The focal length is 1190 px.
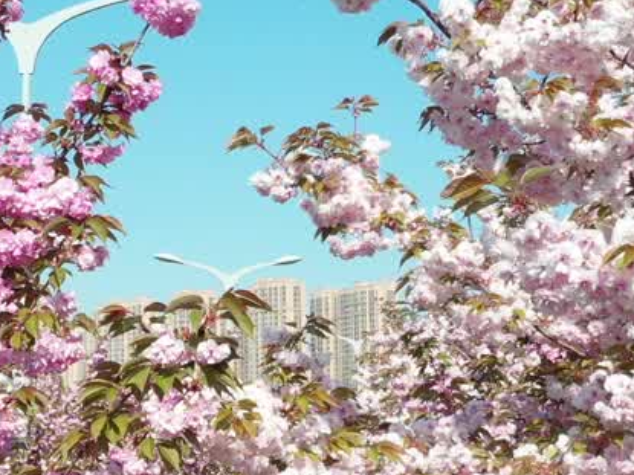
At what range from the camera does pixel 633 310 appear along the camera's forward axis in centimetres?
503

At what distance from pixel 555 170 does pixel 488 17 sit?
46.1 inches

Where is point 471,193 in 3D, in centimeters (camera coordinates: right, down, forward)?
(67, -20, 559)

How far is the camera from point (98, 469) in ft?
17.2

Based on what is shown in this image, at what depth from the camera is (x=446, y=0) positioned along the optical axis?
6.31 m

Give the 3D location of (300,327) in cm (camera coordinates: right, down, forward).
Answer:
(-10, 48, 643)

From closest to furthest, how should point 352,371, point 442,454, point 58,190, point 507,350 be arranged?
point 58,190 → point 442,454 → point 507,350 → point 352,371

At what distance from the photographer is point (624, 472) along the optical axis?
5.83 meters

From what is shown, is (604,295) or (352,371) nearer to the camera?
(604,295)

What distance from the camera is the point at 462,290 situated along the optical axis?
23.9 ft

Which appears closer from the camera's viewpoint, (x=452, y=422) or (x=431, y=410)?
(x=452, y=422)

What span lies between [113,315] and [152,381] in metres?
0.41

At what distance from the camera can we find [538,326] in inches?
263

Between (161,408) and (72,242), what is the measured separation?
31.7 inches

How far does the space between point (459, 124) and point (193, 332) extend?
8.31 ft

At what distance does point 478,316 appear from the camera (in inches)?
261

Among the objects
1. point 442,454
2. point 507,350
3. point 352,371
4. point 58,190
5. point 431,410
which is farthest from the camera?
point 352,371

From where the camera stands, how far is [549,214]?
531cm

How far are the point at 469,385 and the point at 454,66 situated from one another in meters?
4.05

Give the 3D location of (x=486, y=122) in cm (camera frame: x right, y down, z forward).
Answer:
(87, -61, 659)

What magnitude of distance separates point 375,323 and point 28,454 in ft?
43.2

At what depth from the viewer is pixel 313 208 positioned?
7.17 m
